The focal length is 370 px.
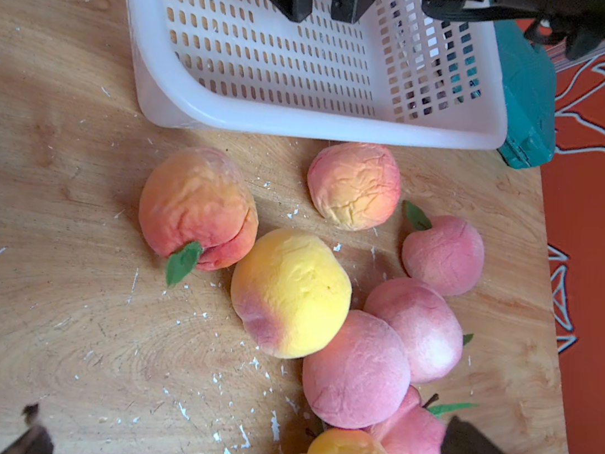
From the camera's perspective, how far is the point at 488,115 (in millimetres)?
380

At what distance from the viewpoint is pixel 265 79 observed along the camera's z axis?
31.5cm

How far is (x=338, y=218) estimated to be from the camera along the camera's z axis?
315 millimetres

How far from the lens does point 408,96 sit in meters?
0.424

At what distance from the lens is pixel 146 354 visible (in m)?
0.219

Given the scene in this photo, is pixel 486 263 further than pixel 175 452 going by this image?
Yes

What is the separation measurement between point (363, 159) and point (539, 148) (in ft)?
1.421

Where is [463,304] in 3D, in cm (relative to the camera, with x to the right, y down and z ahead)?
(19.0, 9.0, 50.3)

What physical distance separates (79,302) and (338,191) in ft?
0.651

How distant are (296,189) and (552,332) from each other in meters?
0.569

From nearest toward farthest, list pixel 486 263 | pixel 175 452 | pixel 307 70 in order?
pixel 175 452, pixel 307 70, pixel 486 263

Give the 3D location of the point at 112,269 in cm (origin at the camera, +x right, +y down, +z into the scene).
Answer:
(-11.6, 2.4, 21.1)

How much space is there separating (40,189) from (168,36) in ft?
0.381

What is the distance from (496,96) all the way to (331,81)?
0.482ft

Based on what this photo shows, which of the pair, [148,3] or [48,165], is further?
[48,165]

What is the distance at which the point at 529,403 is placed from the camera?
1.925 ft

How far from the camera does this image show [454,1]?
0.642 ft

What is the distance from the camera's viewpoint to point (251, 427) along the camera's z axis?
26.5cm

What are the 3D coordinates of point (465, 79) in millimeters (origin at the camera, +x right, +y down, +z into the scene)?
(149, -131, 394)

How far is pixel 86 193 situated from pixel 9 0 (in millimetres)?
112

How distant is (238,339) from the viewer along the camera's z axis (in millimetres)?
268

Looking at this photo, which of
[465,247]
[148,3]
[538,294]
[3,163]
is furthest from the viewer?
[538,294]
